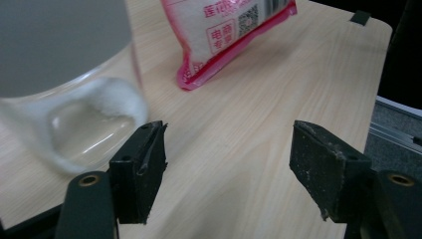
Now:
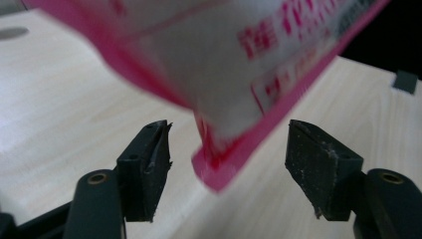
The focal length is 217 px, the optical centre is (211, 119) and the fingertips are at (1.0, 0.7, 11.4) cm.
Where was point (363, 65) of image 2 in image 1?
[331, 7]
